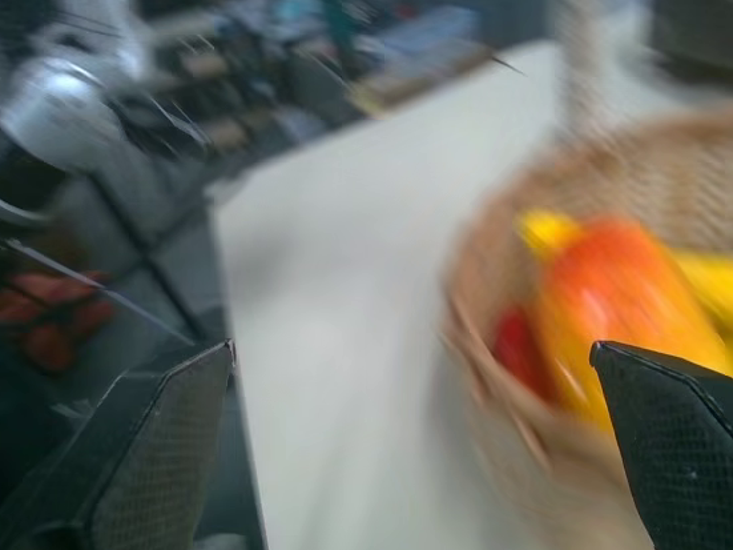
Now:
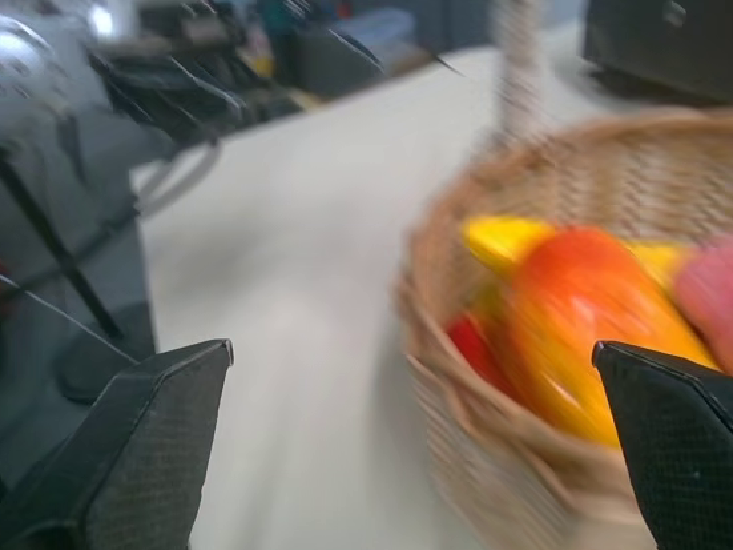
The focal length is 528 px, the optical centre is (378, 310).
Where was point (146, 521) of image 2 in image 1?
on the gripper
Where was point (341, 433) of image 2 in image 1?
[397, 429]
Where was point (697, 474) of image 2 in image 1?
on the gripper
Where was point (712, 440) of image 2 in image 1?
on the gripper
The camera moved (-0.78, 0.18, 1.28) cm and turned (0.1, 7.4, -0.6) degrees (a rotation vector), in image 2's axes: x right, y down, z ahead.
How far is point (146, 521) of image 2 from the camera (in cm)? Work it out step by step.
Match in image 1: it moves with the camera, so can't triangulate
Depth: about 6.5 cm
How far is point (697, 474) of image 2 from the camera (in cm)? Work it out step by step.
Match in image 1: it moves with the camera, so can't triangulate
Depth: about 7.0 cm
